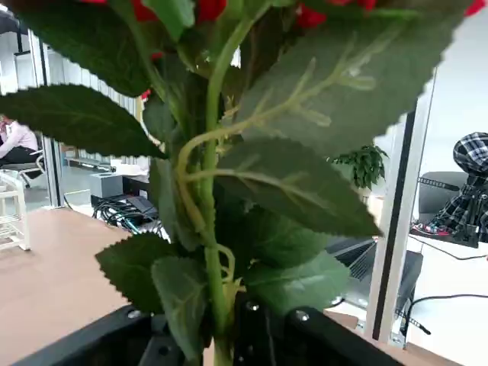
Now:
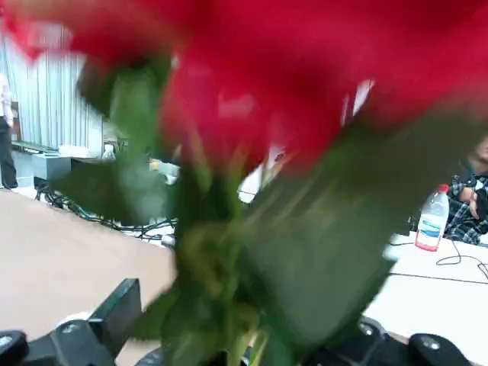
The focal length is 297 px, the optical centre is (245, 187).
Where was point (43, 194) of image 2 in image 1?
[99, 211]
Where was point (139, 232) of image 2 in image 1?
hidden
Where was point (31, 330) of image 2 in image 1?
hidden
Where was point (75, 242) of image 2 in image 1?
hidden
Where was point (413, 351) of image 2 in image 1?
on the gripper
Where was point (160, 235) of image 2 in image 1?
hidden
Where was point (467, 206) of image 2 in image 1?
out of view
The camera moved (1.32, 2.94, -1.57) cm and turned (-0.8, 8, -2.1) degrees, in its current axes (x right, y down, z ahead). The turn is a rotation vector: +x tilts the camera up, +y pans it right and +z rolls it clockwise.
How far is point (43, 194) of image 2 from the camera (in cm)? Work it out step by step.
Same point in image 1: (99, 211)
Lens distortion: small
Without the rotation = (99, 211) rotated by (0.8, -8, 2.1) degrees = (43, 202)
Disparity in y = 202 - 194 = 8 px, too small to triangulate
Depth by eye ≈ 102.2 cm
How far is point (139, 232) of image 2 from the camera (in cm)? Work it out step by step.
Same point in image 1: hidden, so can't triangulate
Depth by eye ≈ 80.7 cm
